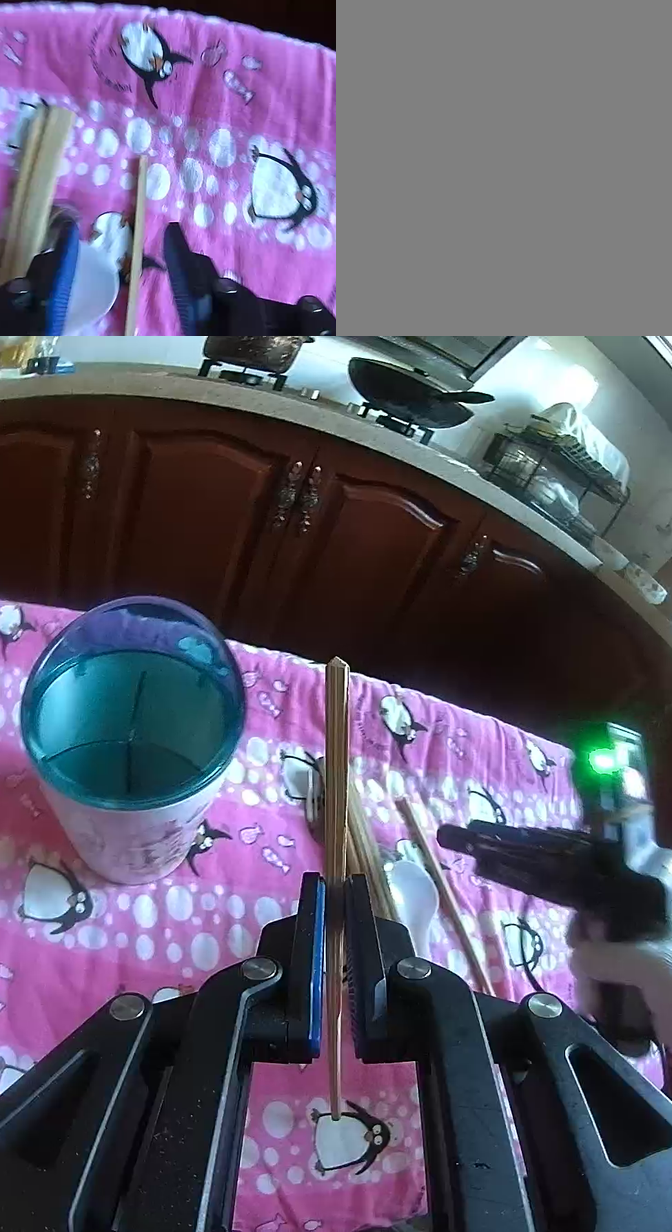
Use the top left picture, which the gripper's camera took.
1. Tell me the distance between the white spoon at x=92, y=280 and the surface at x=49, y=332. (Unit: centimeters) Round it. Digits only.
10
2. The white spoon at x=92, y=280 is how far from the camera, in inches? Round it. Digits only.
6
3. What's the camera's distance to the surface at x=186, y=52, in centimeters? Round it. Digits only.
19
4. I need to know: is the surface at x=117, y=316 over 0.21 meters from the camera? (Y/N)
N.
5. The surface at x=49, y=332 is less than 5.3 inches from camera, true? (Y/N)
Y.
